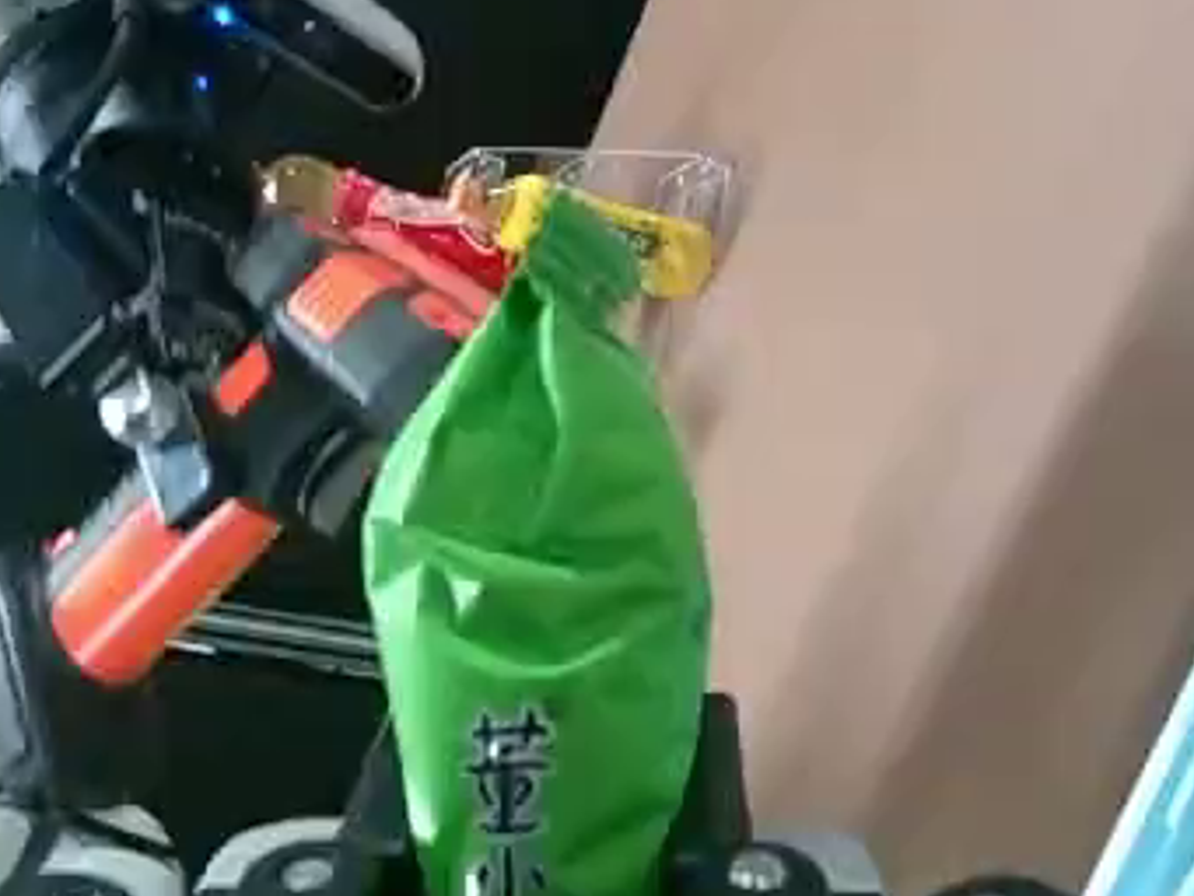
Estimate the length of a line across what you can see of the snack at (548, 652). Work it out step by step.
Real size ≈ 2.9 cm
Edge pixels: (383, 652), (705, 652)
Size in the image = 705 - 383 = 322 px
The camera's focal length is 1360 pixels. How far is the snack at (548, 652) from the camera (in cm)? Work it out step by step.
Depth = focal length * real size / size in the image = 1360 * 2.9 / 322 = 12.2 cm
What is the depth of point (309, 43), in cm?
38.2
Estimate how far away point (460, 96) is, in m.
1.380
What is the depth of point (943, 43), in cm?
90.4
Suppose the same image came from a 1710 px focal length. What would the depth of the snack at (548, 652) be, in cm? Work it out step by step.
Depth = focal length * real size / size in the image = 1710 * 2.9 / 322 = 15.4 cm
